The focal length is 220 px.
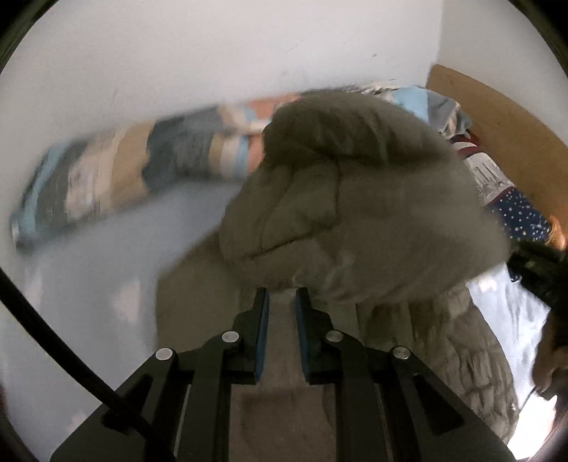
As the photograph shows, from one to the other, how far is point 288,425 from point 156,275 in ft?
1.063

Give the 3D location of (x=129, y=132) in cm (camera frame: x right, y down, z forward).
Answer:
(-51.8, -35.7, 54.3)

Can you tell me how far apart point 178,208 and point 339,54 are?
91.5cm

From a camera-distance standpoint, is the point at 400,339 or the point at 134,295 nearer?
the point at 400,339

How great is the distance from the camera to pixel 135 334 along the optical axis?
26.9cm

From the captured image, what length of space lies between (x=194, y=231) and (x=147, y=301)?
0.171 m

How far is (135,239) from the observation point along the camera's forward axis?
40.2cm

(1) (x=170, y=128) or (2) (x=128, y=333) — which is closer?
(2) (x=128, y=333)

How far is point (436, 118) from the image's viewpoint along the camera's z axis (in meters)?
0.494

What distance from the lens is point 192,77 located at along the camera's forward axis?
0.647m

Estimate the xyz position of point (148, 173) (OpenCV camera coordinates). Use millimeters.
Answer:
(-322, -155, 441)

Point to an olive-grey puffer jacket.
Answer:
[355, 199]

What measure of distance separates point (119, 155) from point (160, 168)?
17.1cm

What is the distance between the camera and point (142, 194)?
1.506 feet

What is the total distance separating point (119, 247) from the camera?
15.18 inches

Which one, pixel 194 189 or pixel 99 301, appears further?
pixel 194 189

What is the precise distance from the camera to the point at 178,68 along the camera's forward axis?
597 millimetres

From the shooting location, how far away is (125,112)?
63.8 centimetres
